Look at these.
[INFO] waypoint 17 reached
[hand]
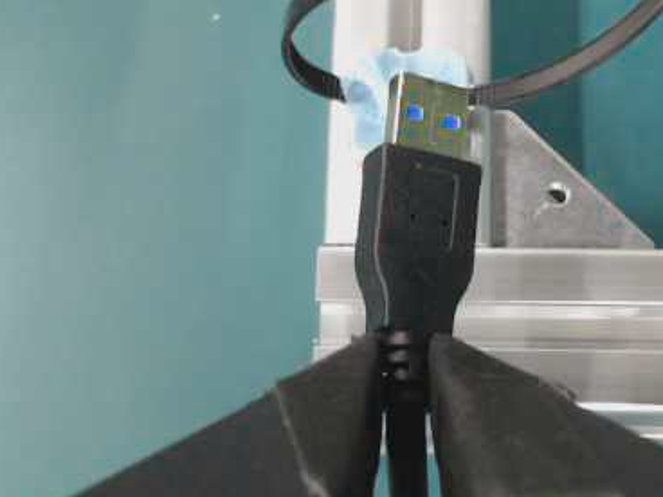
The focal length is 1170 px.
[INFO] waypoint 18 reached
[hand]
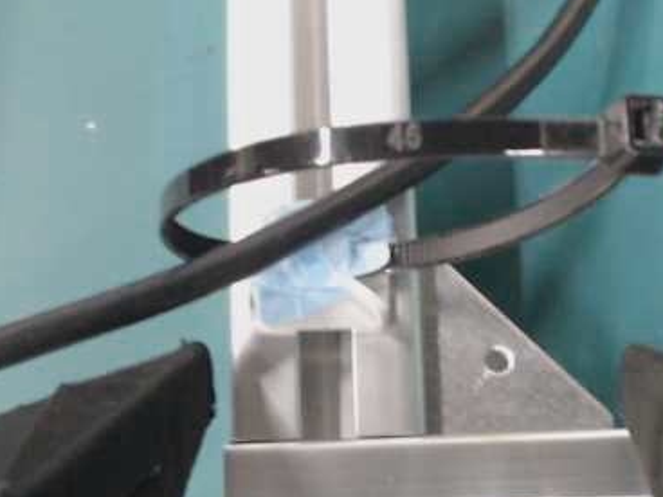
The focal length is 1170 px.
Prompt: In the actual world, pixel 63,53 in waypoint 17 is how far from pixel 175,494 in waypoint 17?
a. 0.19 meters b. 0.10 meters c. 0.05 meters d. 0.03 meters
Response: a. 0.19 meters

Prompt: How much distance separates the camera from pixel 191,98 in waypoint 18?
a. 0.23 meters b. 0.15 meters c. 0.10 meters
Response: a. 0.23 meters

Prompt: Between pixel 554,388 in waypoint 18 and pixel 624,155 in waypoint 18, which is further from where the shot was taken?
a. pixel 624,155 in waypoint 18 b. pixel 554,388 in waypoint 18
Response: b. pixel 554,388 in waypoint 18

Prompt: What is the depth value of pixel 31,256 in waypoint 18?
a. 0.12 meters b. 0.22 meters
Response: b. 0.22 meters

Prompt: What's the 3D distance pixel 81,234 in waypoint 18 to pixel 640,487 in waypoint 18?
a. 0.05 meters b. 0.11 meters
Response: b. 0.11 meters

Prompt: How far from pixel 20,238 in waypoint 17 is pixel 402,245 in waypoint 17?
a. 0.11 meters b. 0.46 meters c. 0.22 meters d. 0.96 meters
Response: a. 0.11 meters

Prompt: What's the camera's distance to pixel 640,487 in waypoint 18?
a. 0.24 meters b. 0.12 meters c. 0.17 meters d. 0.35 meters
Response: c. 0.17 meters

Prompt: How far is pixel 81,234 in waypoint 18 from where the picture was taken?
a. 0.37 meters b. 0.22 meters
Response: b. 0.22 meters

